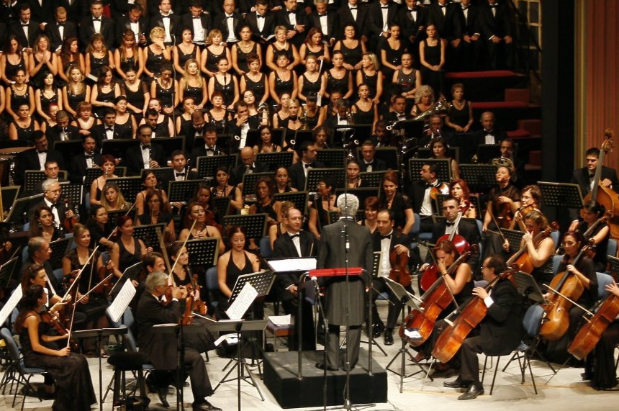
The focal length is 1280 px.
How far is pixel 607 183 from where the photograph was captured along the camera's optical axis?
39.7 ft

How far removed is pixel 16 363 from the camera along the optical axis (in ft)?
28.4

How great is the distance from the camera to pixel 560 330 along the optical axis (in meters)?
9.29

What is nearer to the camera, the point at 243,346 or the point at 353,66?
the point at 243,346

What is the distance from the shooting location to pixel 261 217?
11019 millimetres

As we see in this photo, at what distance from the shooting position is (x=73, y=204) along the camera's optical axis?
12.2 meters

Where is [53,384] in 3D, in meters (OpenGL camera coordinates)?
(-1.81, -1.26, -9.04)

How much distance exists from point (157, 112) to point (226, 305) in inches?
183

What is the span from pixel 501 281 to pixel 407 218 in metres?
2.61

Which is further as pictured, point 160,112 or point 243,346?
point 160,112

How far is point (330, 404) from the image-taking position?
29.0 ft

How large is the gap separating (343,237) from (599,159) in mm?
4134

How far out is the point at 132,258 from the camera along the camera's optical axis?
34.5 ft

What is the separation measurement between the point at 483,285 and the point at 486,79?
7.02 meters

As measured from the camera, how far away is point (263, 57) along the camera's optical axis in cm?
1578

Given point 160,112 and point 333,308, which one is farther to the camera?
point 160,112

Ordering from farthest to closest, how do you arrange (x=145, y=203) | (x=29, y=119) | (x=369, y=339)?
1. (x=29, y=119)
2. (x=145, y=203)
3. (x=369, y=339)

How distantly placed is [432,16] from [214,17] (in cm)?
270

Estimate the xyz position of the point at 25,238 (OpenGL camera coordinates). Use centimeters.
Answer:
(-249, -29, -1116)

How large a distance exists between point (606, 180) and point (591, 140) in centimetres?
137

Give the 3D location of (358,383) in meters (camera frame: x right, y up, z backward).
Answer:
(0.33, -1.21, -8.80)

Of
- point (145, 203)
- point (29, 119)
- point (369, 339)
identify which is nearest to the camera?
point (369, 339)

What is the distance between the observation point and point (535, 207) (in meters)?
11.2
